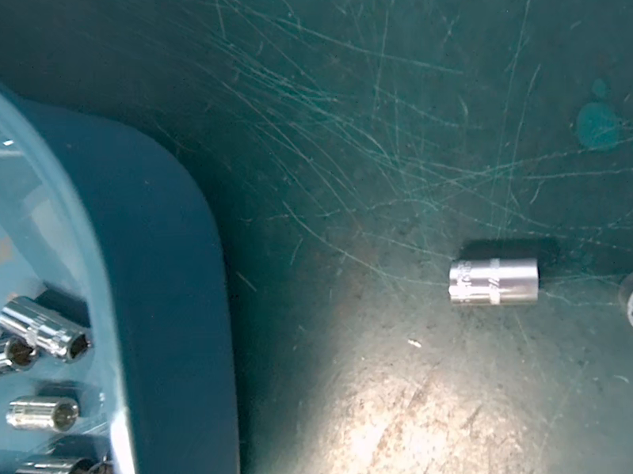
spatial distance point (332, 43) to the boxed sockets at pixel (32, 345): 14 cm
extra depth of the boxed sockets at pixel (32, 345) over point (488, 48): 6 cm
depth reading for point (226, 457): 17 cm
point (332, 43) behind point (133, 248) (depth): 4 cm
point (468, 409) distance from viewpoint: 16 cm
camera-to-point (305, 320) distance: 18 cm
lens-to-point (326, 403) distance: 18 cm
